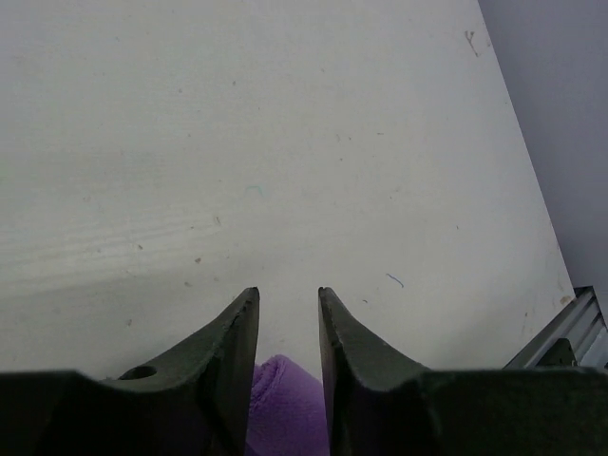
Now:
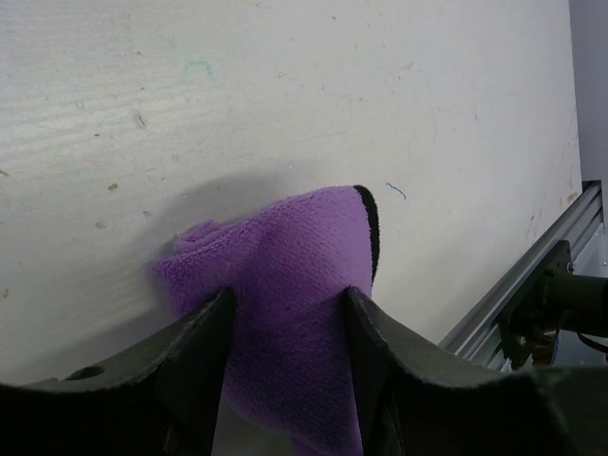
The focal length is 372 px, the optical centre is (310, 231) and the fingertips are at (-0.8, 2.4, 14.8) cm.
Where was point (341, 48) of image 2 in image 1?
[347, 178]
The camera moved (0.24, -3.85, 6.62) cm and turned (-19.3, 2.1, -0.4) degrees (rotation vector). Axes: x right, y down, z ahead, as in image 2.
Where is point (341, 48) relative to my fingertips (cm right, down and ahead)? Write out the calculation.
In image 1: (347, 178)
Lens distortion: small
Corrected for the turn = (347, 178) rotated by (19.3, -2.1, 0.4) degrees = (337, 39)
Shift in y = 39 - 48 = -9 px, too small to triangulate
Estimated depth ≈ 22.0 cm
Right of the camera = (x - centre x) × depth / focal length = (341 - 310) × 22.0 / 372 = 1.8 cm
Down from the camera = (y - centre y) × depth / focal length = (48 - 231) × 22.0 / 372 = -10.8 cm
Offset = (right, down, depth) - fingertips = (1.8, -10.8, 22.0) - (-0.8, 2.4, 14.8) = (2.6, -13.2, 7.2) cm
Between the fingers? no
